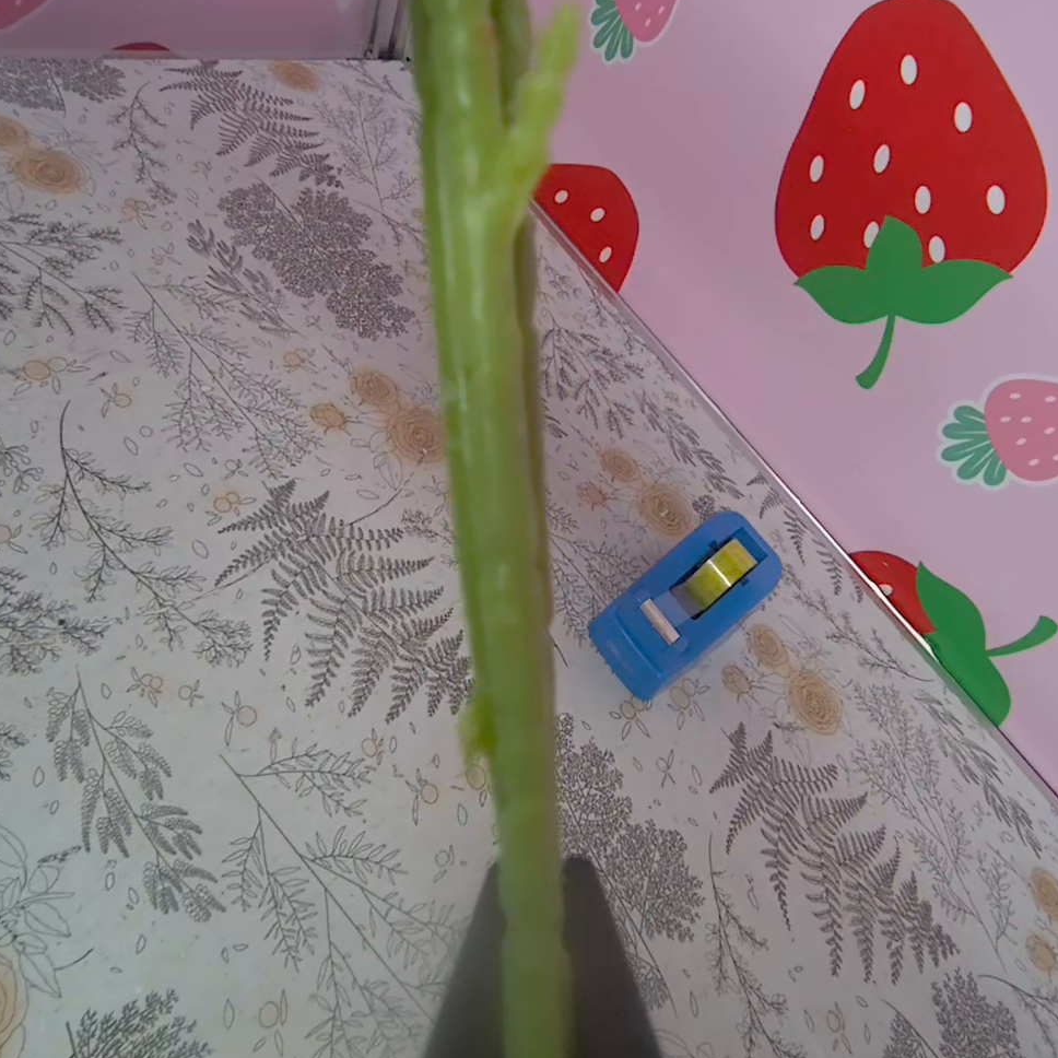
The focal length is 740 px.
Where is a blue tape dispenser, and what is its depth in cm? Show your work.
Location: (674, 614)
Opposite edges: (654, 566), (720, 639)
Span in the image = sqrt((720 - 654)**2 + (639 - 566)**2) = 98 px
Physical span ~ 5.3 cm
Depth = focal length * physical span / span in the image = 740 * 5.3 / 98 = 40.0 cm
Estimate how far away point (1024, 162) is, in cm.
43.2
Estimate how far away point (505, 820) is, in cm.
6.8
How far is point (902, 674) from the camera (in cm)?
51.0
